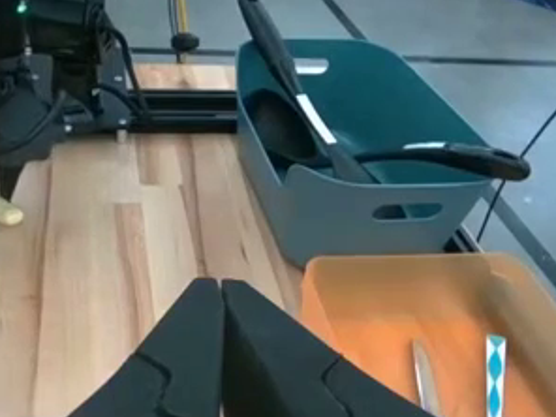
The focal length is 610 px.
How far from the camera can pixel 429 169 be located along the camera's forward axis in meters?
0.594

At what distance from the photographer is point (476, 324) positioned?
55.8 centimetres

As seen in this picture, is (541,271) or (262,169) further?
(541,271)

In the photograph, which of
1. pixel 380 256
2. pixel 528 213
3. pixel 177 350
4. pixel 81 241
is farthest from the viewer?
pixel 528 213

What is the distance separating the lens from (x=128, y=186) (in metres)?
0.625

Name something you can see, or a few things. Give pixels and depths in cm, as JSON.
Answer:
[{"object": "orange bin", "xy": [363, 312], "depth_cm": 53.2}]

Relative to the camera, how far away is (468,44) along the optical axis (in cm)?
349.6

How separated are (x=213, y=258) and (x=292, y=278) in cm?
7.4

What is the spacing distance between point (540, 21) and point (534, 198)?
6.564 feet

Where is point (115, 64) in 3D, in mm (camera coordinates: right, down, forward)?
(-210, -185, 759)

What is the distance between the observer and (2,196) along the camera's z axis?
54.6cm

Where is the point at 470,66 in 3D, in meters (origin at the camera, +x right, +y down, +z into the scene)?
(0.944, -0.716, 3.270)

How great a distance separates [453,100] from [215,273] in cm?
257.9

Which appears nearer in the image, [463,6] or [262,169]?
[262,169]

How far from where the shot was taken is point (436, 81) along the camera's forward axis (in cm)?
307.2

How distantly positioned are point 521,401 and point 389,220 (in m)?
0.167

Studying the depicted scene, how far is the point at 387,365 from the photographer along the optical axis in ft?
1.664

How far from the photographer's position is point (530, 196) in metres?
2.392
